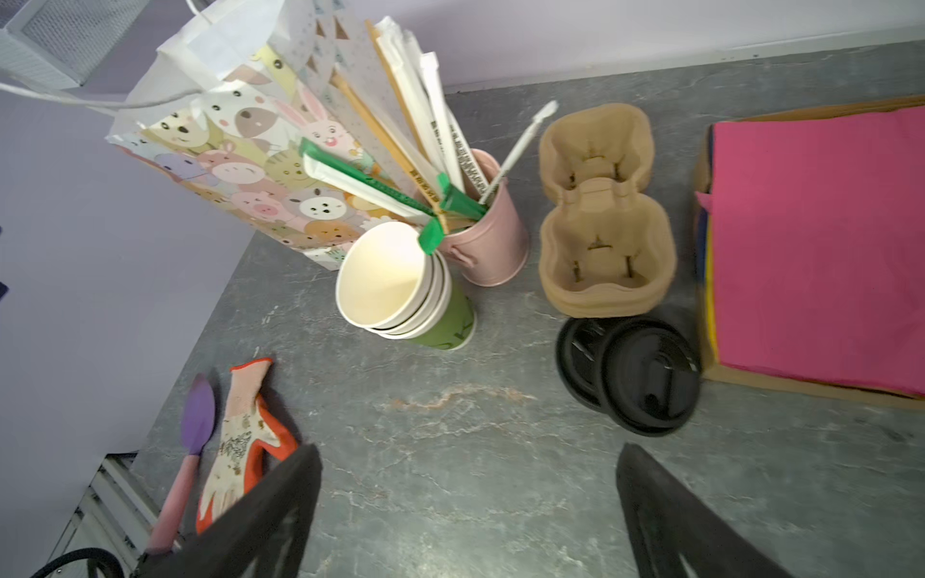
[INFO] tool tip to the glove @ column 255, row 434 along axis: 22.2 cm.
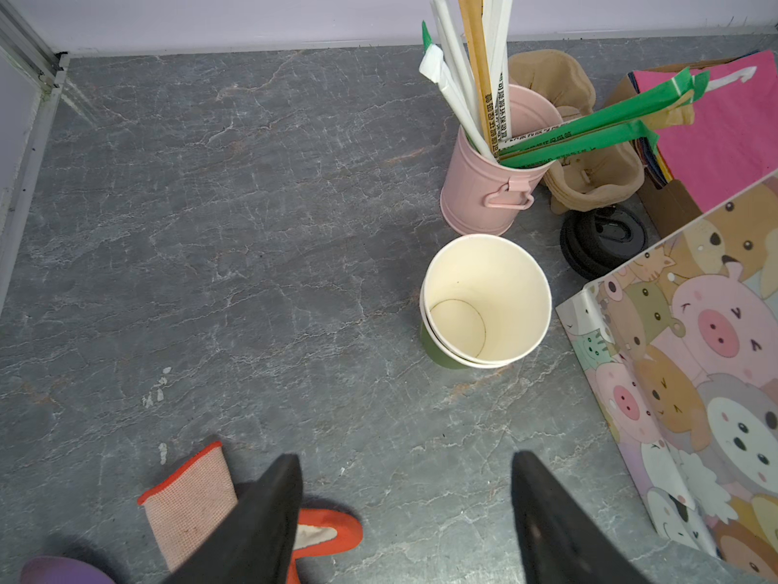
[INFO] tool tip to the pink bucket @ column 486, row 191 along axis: 24.9 cm.
